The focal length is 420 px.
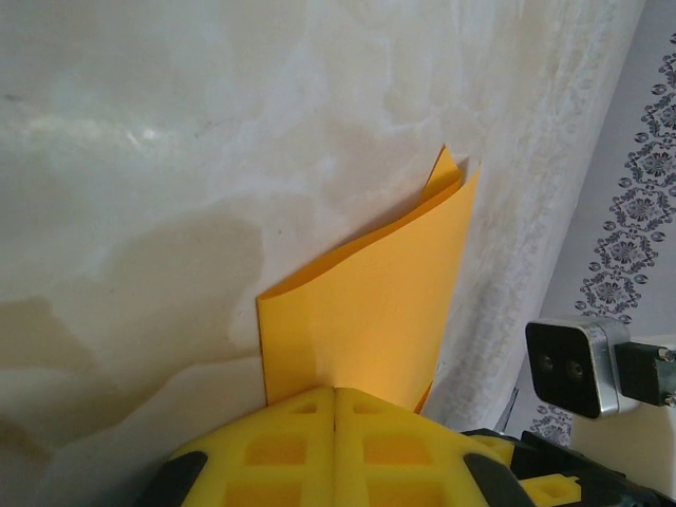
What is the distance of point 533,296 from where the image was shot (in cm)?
43.2

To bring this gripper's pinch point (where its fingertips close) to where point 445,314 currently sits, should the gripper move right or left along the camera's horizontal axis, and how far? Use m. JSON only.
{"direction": "right", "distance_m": 0.043}

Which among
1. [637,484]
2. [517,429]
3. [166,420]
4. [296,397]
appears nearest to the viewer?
[166,420]

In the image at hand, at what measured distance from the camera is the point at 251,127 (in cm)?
5.8

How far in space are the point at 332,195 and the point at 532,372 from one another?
181 millimetres

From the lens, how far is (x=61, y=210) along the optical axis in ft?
0.135

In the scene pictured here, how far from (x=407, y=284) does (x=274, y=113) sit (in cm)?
6.9

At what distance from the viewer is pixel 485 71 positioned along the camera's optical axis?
0.124 meters

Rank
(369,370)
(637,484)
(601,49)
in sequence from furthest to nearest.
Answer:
(601,49), (637,484), (369,370)

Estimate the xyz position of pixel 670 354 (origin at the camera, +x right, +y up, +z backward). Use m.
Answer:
(0.135, -0.039, -0.163)

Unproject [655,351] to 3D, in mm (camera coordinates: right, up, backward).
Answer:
(129, -38, -164)

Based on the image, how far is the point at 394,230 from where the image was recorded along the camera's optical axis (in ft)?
0.328

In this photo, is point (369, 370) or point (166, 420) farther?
point (369, 370)

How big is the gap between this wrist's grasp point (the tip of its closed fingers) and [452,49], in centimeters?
9.0

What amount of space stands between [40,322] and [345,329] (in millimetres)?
62

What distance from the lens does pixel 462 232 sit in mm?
145

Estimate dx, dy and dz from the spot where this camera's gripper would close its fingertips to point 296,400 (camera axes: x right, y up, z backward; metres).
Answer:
(-0.008, 0.006, 0.011)

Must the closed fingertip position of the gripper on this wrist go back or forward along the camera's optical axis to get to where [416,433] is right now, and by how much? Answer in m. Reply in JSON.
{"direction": "back", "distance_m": 0.023}

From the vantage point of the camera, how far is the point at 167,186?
5.0 cm

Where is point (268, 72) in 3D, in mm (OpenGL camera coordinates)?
(-9, 25, -57)

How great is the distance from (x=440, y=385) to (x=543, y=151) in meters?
0.145

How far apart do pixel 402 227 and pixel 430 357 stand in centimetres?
7.6

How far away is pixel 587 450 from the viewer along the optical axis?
7.57 inches

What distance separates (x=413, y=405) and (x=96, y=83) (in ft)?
0.499

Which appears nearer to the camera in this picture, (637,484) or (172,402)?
(172,402)

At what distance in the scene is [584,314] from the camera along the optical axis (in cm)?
59.1
